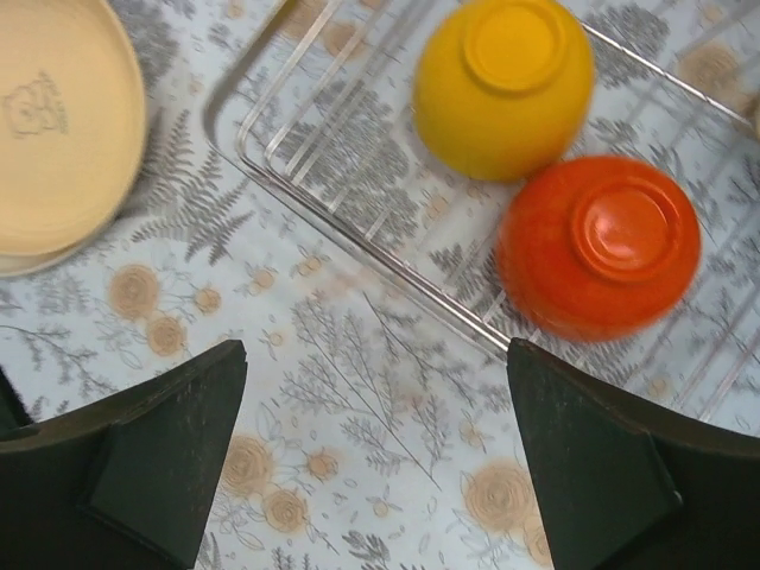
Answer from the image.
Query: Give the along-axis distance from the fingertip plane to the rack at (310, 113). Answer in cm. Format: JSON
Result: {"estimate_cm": 23.3}
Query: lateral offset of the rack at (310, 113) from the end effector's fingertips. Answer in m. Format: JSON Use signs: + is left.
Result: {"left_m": 0.050}
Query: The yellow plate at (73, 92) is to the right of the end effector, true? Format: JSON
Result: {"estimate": false}
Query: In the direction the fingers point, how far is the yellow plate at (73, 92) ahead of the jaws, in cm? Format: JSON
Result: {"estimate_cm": 25.3}
